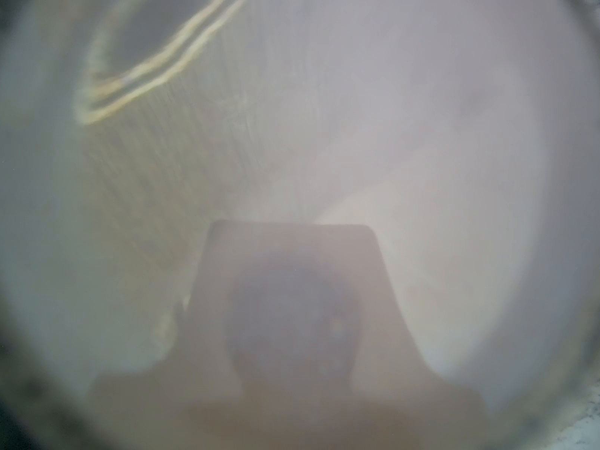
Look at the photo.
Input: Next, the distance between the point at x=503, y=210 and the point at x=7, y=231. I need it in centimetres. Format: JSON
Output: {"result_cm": 32.0}
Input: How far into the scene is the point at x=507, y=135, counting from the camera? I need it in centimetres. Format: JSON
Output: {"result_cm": 19.9}
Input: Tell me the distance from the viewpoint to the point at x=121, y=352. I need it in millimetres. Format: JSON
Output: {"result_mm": 139}
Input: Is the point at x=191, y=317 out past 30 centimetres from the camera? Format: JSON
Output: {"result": false}
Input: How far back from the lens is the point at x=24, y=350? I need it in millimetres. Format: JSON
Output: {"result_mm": 130}
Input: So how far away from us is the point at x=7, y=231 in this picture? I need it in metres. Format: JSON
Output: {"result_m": 0.130}
